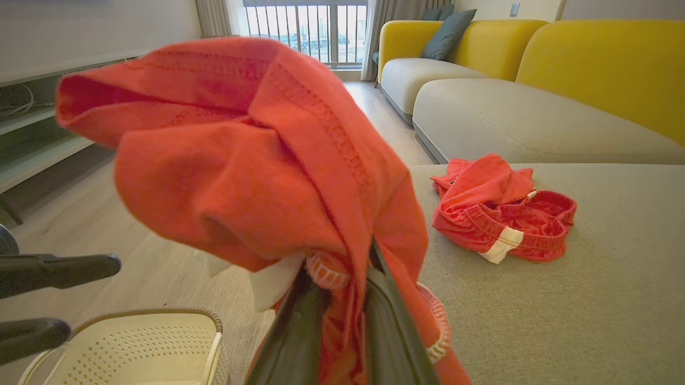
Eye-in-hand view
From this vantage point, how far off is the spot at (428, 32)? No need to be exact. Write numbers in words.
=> Two hundred fifty-eight centimetres.
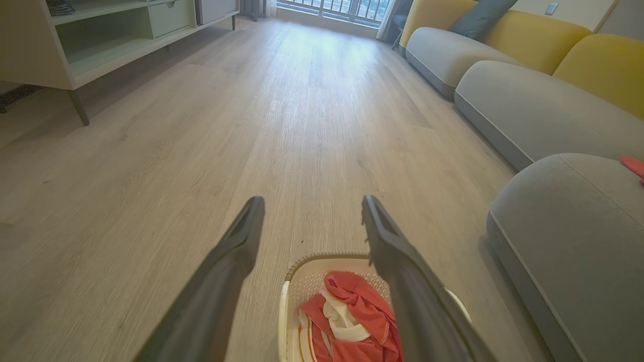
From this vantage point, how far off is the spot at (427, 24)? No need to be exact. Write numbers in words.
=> Two hundred fifty-six centimetres.
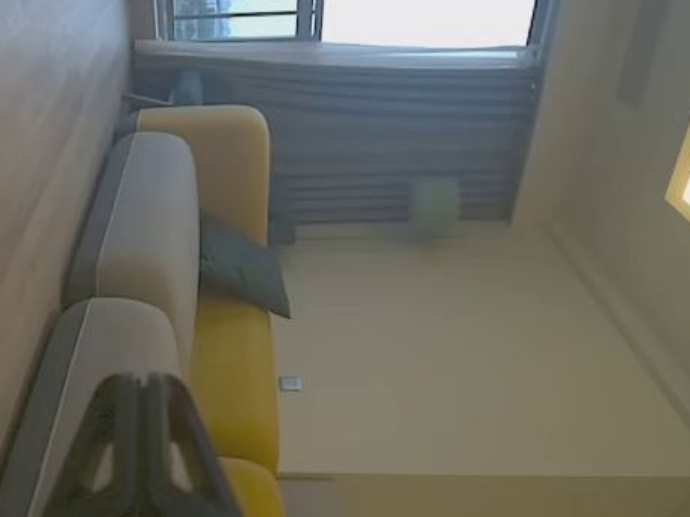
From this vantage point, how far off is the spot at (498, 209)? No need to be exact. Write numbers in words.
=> Four hundred seventy-eight centimetres.
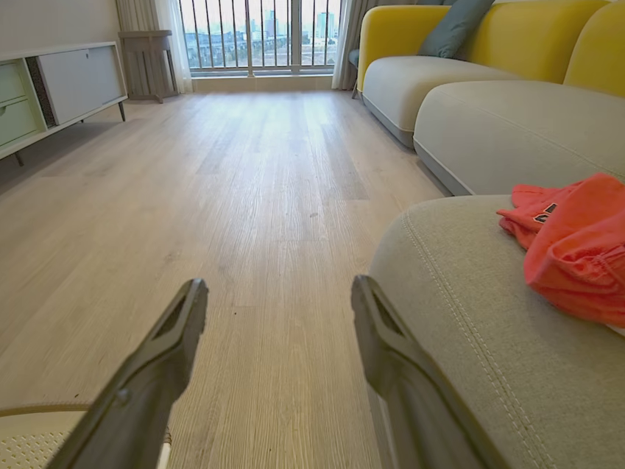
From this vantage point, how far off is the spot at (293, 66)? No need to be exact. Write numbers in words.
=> Three hundred eighty-nine centimetres.
